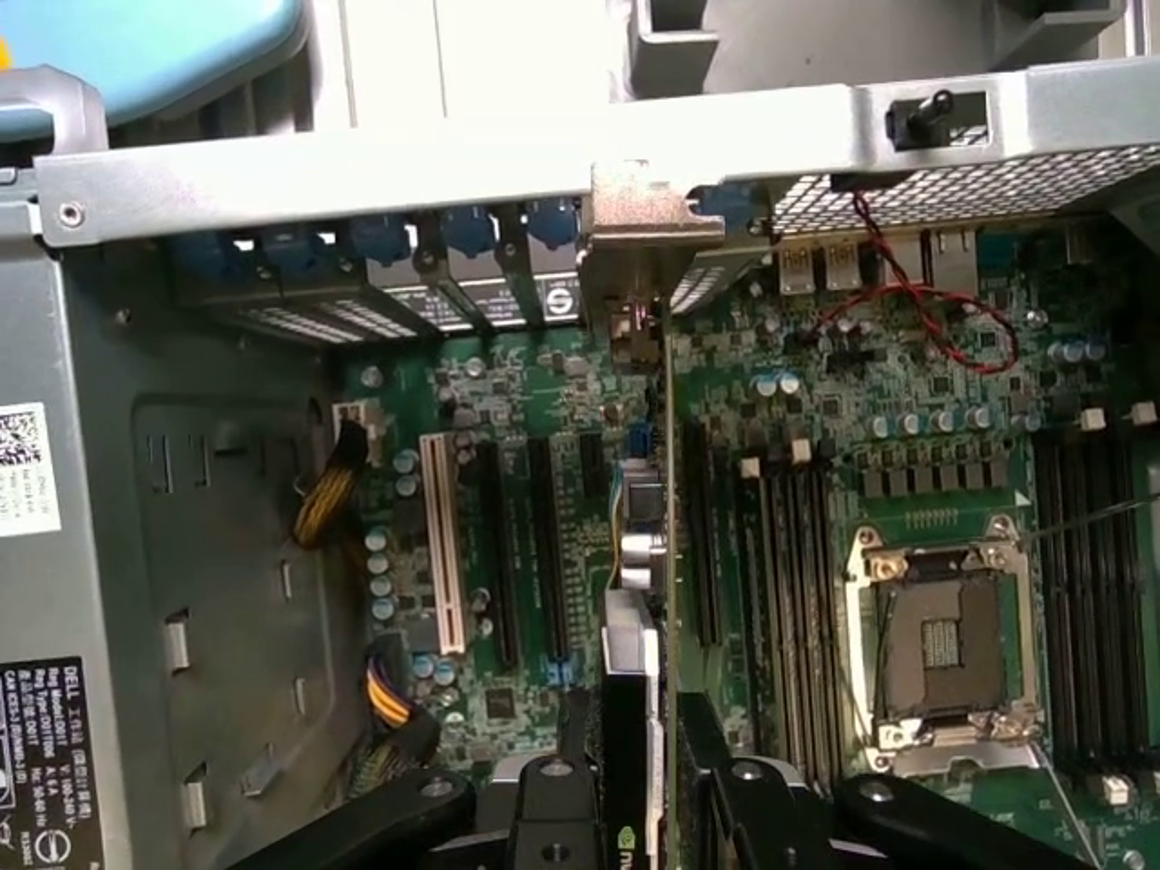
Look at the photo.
the open cpu socket width across (centimetres) = 7.7
distance between the open cpu socket at pixel [934, 633] and the motherboard at pixel [814, 399] (centimetres) = 10.8
depth of the motherboard (centimetres) = 28.8
the open cpu socket depth value (centimetres) = 29.0
